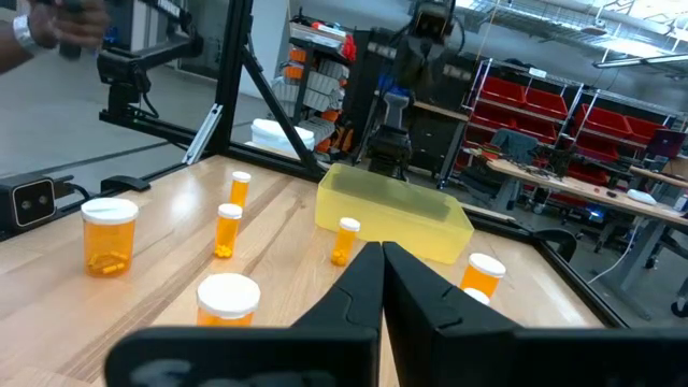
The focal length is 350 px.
(1) What's the fingertip-to-target distance if the target is the small amber medicine bottle located at (x=349, y=225)? (in mm) No need to be exact. Leave out the unit.
Solution: 338
(2) Along the gripper's pointing direction, would the white cap located at (x=228, y=294) lie beyond a 200 mm advance? Write 1 for yes and 0 for no.
Solution: 0
(3) Align with the white cap located at (x=228, y=294): left or right?
Solution: left
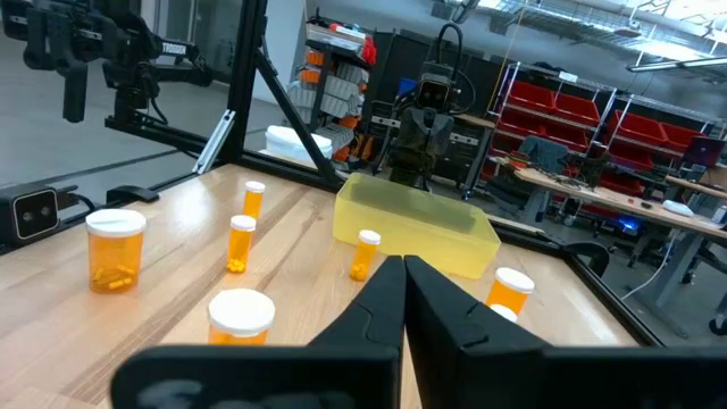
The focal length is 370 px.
(4) What's the fingertip-to-target distance if the target is the small amber medicine bottle located at (x=369, y=238)? (in mm) No need to be exact. Leave out the unit.
Solution: 338
(5) Along the gripper's pointing direction, would the white cap located at (x=241, y=310) lie beyond a 290 mm advance? Write 1 for yes and 0 for no.
Solution: 0
(6) Align with the white cap located at (x=241, y=310): left or right?
Solution: left
